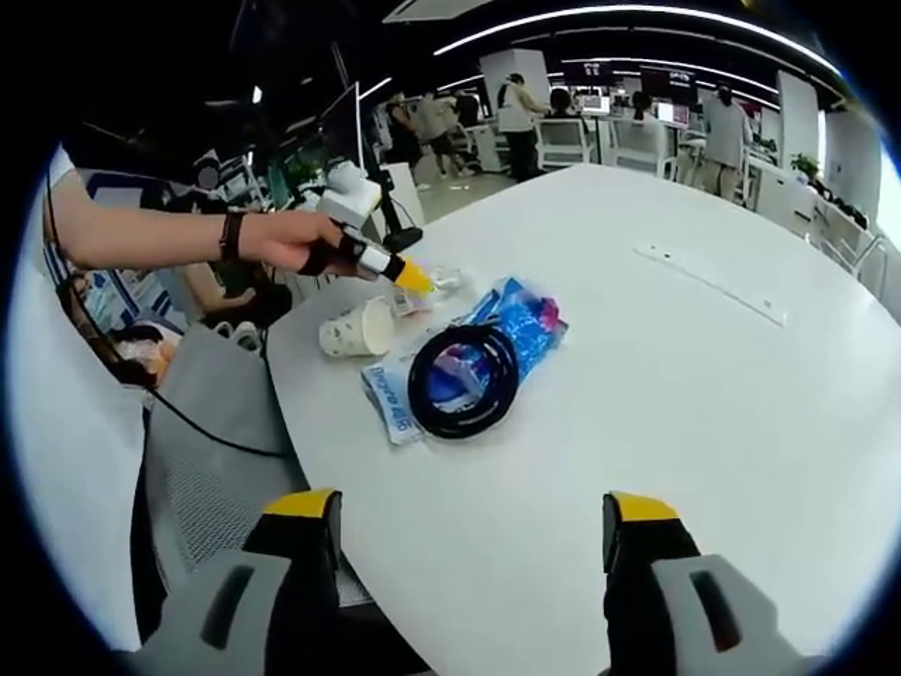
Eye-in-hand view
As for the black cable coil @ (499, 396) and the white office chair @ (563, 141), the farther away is the white office chair.
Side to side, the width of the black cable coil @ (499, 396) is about 10.4 cm.
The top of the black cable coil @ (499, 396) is 5.4 cm above the table.
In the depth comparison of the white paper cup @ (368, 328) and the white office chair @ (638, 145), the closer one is the white paper cup.
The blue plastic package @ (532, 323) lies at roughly 31.4 cm from the camera.
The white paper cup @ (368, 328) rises 6.5 cm from the table.
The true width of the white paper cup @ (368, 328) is 5.9 cm.
